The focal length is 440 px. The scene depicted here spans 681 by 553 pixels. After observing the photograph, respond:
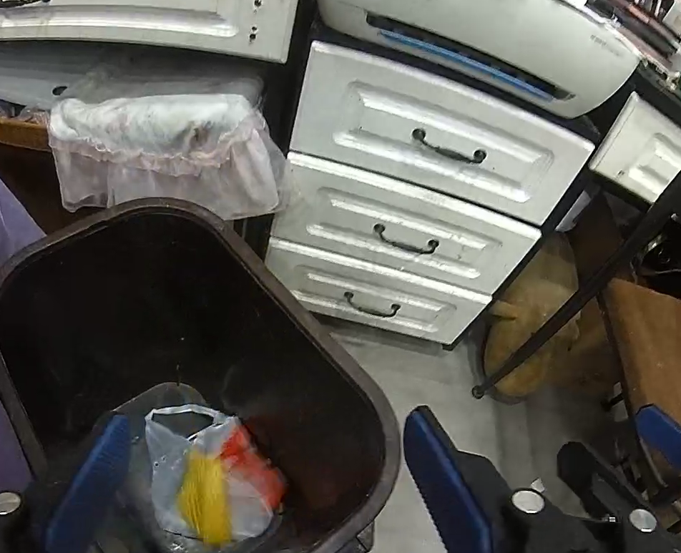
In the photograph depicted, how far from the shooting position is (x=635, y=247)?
56.0cm

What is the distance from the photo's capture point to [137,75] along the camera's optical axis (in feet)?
2.043

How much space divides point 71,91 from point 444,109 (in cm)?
59.5

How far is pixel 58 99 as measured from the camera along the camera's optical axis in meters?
0.583

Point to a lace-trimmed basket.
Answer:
[160,147]

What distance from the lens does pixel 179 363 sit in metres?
0.494

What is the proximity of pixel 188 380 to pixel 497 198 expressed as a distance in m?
0.521

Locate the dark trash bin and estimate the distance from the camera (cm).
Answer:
(367,390), 28.1 cm

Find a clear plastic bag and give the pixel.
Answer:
[217, 483]

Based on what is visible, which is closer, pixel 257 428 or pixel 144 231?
pixel 144 231

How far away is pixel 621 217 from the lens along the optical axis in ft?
2.853

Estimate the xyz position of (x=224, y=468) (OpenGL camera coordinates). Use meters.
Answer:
(-0.124, -0.213, -0.443)

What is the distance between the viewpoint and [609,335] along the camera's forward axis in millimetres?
597

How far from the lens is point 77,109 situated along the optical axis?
0.555 meters

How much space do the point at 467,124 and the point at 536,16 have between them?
196mm

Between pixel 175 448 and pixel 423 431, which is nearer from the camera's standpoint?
pixel 423 431

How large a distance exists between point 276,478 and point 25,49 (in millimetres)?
914

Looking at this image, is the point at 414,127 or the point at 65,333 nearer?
the point at 65,333

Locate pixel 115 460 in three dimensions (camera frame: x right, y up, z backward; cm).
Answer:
(-5.3, -4.4, -8.8)

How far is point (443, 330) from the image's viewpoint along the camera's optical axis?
896 mm
